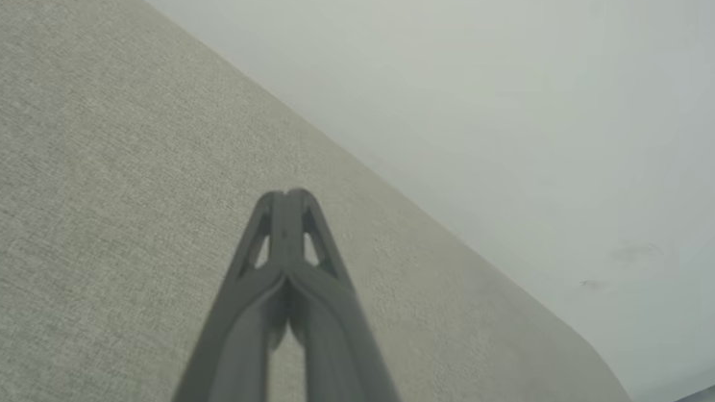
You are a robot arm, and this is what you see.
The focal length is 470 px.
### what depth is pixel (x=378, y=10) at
0.587 metres

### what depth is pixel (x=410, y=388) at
0.297 metres

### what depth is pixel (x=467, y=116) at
0.684 metres

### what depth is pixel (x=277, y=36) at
0.597 metres

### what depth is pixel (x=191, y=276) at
0.230 metres

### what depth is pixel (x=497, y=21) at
0.607 metres

